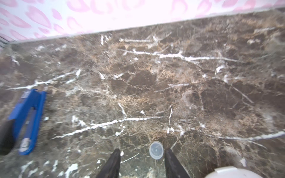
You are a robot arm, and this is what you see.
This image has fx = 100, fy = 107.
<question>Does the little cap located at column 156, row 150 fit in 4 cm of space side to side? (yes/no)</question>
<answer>Yes</answer>
